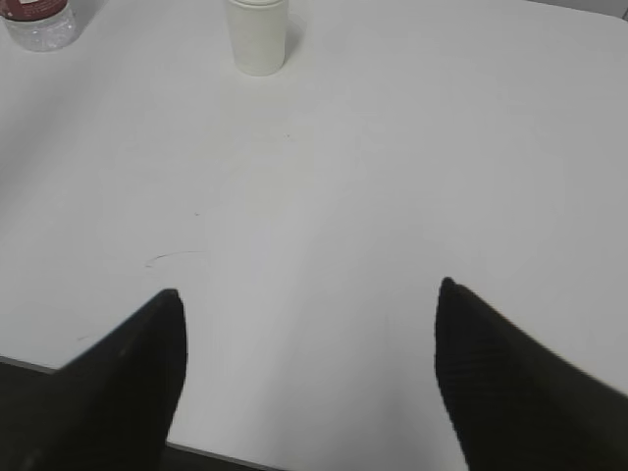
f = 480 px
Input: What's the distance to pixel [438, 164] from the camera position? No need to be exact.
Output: about 44 centimeters
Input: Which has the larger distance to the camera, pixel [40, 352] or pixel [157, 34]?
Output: pixel [157, 34]
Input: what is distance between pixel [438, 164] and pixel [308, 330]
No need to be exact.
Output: about 20 centimeters
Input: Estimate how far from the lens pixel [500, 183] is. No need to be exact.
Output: about 43 centimeters
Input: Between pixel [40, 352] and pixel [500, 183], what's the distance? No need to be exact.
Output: about 38 centimeters
